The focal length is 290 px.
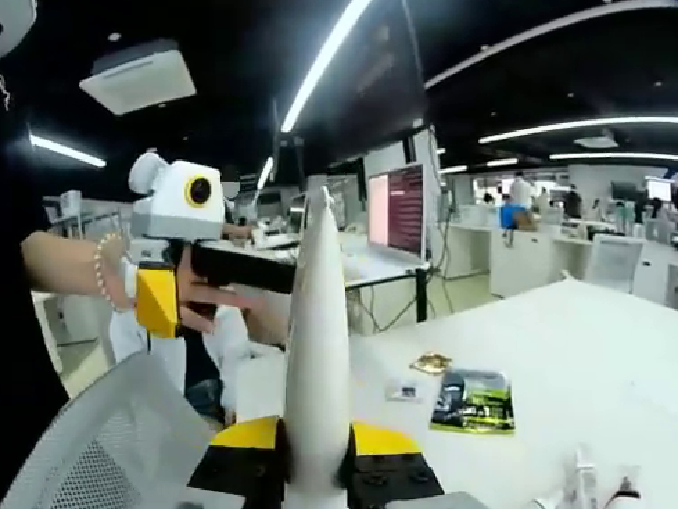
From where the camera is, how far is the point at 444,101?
3.897 meters

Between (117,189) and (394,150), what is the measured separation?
519.7cm

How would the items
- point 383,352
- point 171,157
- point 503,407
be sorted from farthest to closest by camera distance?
point 171,157
point 383,352
point 503,407

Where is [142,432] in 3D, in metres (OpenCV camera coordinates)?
(-0.188, 0.166, 0.194)

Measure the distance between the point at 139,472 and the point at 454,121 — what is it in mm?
5692

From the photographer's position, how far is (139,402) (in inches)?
8.34

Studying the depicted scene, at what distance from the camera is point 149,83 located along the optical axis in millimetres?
1928

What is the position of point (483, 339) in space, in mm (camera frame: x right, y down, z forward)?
(310, 171, 550)

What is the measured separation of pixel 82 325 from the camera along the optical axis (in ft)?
8.525

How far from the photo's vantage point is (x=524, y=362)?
1.407ft

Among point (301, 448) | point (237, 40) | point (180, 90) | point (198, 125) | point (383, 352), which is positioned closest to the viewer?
point (301, 448)

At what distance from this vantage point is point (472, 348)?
0.518m

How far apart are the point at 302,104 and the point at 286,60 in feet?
2.998

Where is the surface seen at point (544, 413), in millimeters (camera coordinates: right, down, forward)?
(294, 209, 288)

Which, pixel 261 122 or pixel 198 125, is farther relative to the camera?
pixel 261 122

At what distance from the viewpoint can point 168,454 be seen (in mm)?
205

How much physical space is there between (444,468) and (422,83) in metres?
0.603

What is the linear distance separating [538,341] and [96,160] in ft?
18.697

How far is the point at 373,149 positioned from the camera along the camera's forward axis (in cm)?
72.6

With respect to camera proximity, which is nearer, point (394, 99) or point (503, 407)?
point (503, 407)

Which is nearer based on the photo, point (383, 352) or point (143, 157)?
point (143, 157)

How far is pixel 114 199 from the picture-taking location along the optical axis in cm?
441.5

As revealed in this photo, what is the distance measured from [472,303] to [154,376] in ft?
9.904
